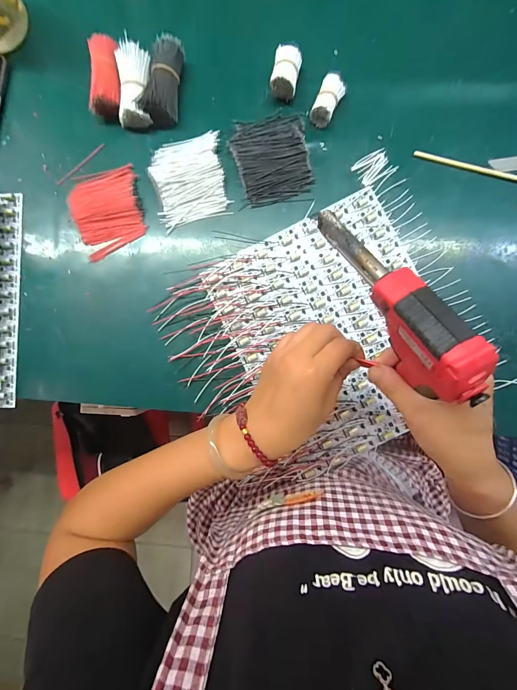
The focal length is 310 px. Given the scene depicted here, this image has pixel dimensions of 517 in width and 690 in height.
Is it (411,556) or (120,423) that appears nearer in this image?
(411,556)

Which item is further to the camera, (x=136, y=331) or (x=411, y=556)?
(x=136, y=331)

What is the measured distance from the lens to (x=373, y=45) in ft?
1.307

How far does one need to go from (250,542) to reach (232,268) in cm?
30.0

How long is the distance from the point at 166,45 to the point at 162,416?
621 millimetres

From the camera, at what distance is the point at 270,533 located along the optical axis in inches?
9.90

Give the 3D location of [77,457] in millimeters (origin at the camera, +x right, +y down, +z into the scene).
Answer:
(-394, 245, 661)

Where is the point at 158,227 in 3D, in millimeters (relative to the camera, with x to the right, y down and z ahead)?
(-132, -156, 407)

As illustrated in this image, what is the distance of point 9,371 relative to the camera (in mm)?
407

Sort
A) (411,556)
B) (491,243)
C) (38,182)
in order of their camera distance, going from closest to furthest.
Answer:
(411,556)
(491,243)
(38,182)

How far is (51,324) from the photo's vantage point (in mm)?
409

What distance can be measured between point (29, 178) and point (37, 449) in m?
1.022

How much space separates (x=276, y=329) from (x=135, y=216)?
0.779 feet

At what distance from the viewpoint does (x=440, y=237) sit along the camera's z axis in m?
0.386

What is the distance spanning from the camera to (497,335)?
1.213 ft

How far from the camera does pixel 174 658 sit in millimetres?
189

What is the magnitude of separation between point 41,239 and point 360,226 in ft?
1.402

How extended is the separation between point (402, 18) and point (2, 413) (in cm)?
132.5

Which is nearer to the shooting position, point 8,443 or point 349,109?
point 349,109

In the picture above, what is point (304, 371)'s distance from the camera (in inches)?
9.59

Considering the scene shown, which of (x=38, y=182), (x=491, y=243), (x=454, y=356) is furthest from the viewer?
(x=38, y=182)

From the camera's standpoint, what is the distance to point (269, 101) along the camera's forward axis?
0.408 m

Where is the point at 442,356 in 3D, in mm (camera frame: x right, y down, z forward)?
(108, 7, 182)
